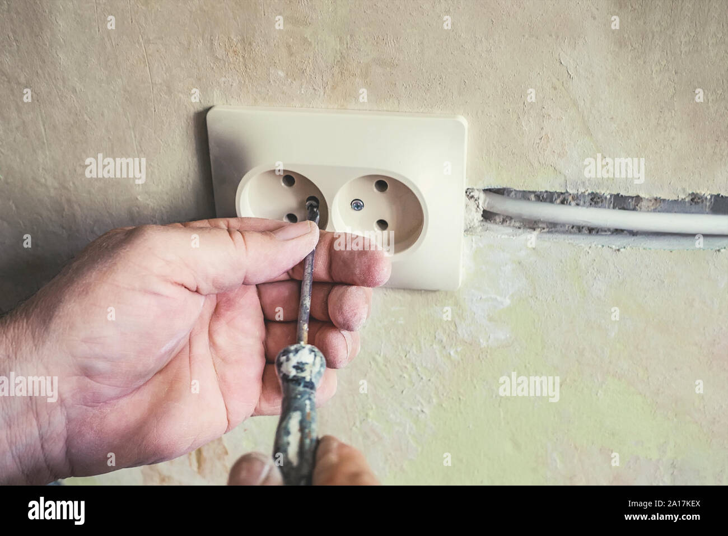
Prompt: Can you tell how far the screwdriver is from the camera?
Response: 34.2 centimetres

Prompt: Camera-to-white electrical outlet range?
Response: 38.6 centimetres

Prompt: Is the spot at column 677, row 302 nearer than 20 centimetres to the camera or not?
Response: no

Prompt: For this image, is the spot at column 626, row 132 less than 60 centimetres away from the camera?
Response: yes

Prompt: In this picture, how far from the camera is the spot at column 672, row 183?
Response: 38.3 centimetres

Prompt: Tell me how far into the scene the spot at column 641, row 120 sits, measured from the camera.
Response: 37.1 centimetres

